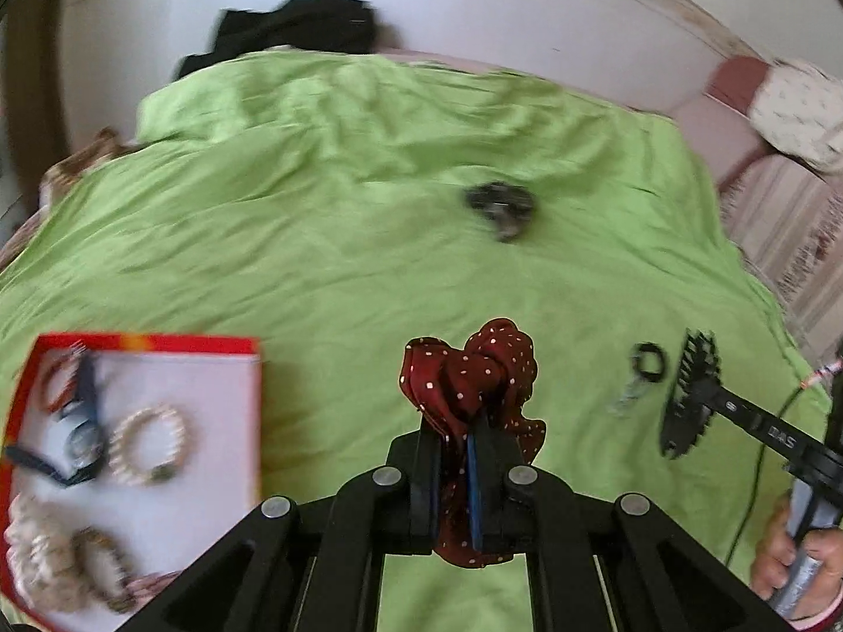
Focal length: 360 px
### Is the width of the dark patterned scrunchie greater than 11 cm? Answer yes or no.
No

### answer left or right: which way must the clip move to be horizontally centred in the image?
Left

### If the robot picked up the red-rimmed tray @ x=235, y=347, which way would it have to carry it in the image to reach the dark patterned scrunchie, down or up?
Up

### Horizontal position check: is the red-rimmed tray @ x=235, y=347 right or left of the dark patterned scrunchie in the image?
Left

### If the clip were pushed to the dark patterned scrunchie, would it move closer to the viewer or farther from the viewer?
Farther

